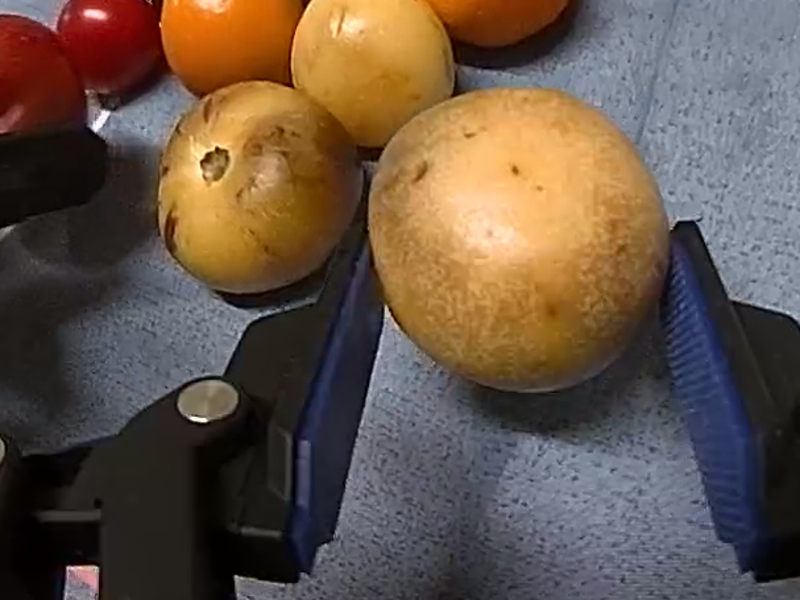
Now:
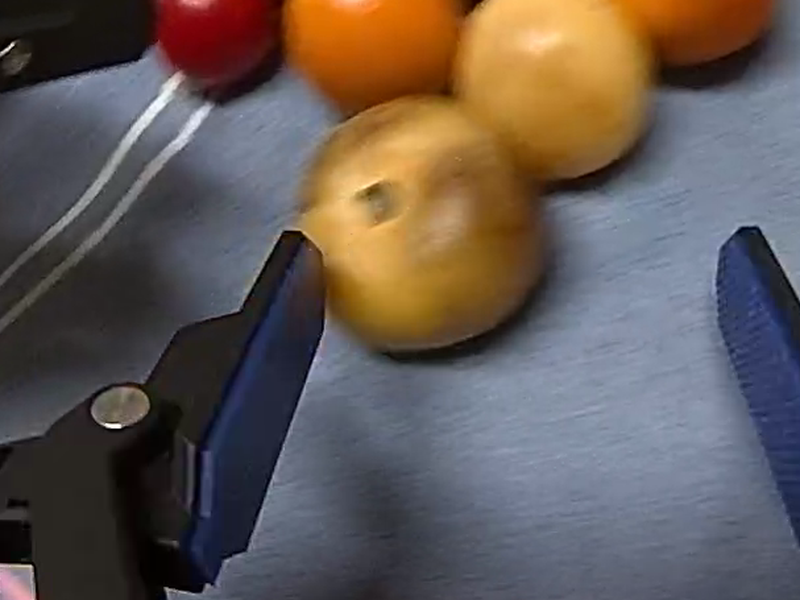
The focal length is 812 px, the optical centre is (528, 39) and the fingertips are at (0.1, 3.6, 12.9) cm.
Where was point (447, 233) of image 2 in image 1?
[262, 186]
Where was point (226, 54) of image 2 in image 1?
[120, 62]
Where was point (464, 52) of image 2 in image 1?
[294, 41]
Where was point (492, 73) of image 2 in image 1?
[307, 55]
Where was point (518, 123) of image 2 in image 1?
[327, 95]
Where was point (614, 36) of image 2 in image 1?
[411, 19]
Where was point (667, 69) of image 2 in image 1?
[467, 49]
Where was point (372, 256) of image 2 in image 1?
[205, 209]
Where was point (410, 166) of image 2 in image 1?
[236, 133]
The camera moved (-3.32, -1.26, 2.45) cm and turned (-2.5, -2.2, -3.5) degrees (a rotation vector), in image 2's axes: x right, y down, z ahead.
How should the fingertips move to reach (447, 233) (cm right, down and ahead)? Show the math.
In image 1: (262, 186)
Lens distortion: too large to triangulate
Estimated depth ≈ 12.5 cm
Right of the camera = (x - centre x) · depth / focal length = (447 - 528) · 12.5 / 812 = -1.2 cm
Down from the camera = (y - centre y) · depth / focal length = (233 - 39) · 12.5 / 812 = 3.0 cm
From the fingertips = (right, down, depth) - fingertips = (-1.2, 3.0, 12.5) - (0.1, 3.6, 12.9) = (-1.3, -0.6, -0.4) cm
Between the fingers? yes
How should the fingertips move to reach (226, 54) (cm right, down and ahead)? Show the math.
In image 1: (120, 62)
Lens distortion: too large to triangulate
Estimated depth ≈ 17.8 cm
Right of the camera ≈ -7.0 cm
Down from the camera ≈ 0.3 cm
From the fingertips = (right, down, depth) - fingertips = (-7.0, 0.3, 17.8) - (0.1, 3.6, 12.9) = (-7.1, -3.3, 4.9) cm
Between the fingers? no
